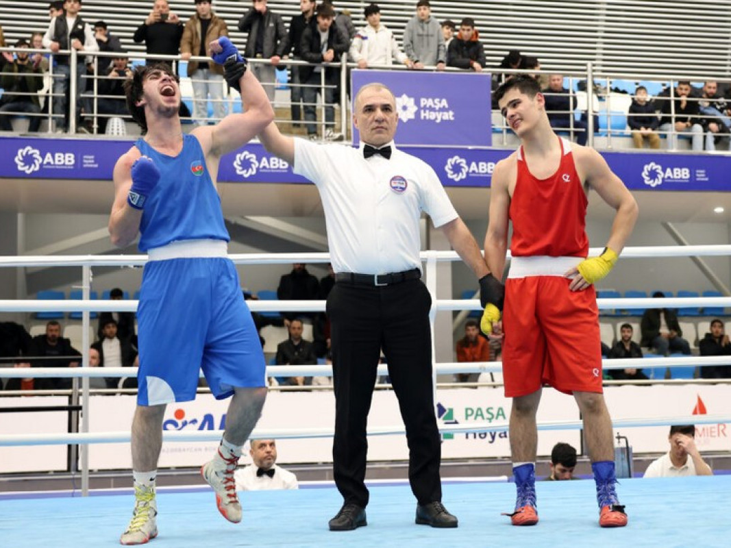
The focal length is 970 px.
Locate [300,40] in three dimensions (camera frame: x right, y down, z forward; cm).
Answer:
(-72, -259, 1076)

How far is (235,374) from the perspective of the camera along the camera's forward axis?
3174 millimetres

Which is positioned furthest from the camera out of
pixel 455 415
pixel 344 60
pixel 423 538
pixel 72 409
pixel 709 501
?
pixel 344 60

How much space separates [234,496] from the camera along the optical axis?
321cm

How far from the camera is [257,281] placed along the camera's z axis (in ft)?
48.4

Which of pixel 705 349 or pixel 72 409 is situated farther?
pixel 705 349

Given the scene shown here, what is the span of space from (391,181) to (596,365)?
952mm

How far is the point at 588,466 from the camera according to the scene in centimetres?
849

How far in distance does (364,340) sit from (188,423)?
16.8 feet

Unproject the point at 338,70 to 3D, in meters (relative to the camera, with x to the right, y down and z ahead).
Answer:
(-0.30, -2.30, 11.03)

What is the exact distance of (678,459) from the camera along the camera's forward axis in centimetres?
546

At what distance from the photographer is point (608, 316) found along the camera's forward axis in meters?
14.6

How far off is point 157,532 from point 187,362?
21.9 inches

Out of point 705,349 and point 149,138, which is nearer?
point 149,138

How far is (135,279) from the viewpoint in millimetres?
14417

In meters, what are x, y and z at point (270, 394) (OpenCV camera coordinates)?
(-0.80, 1.03, 8.28)

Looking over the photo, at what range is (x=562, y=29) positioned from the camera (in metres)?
16.0

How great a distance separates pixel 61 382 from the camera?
9.91 metres

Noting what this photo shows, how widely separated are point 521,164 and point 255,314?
8.56 metres

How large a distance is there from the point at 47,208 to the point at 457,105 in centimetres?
557

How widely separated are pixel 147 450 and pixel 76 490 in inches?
189

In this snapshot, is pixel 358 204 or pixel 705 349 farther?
pixel 705 349

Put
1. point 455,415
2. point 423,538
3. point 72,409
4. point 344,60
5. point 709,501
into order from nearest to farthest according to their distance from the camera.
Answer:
point 423,538
point 709,501
point 72,409
point 455,415
point 344,60
